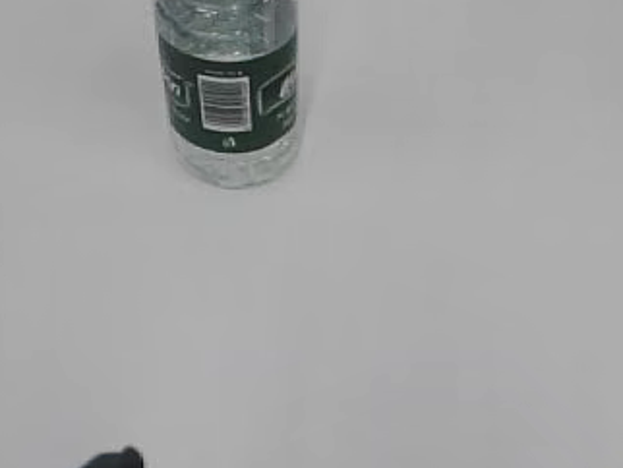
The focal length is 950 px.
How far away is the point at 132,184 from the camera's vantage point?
0.455 meters

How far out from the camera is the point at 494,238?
1.438 ft

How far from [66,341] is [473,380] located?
168mm

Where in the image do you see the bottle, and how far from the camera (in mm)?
(223,29), 386 mm

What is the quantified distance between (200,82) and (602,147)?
0.209 metres

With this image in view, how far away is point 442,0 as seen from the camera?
0.550 metres

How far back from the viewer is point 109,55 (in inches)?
20.15

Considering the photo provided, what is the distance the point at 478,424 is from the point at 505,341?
0.044 m

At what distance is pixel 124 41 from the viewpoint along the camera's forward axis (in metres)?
0.519

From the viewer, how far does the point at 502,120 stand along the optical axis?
48.9cm

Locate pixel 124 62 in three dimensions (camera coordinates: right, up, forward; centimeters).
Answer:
(-9.5, 8.8, 50.8)

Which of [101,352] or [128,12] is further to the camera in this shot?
[128,12]

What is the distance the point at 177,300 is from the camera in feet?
1.354

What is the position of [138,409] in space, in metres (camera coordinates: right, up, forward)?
(-0.068, -0.069, 0.378)

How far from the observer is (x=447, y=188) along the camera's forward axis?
1.503ft

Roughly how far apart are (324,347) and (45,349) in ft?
0.369
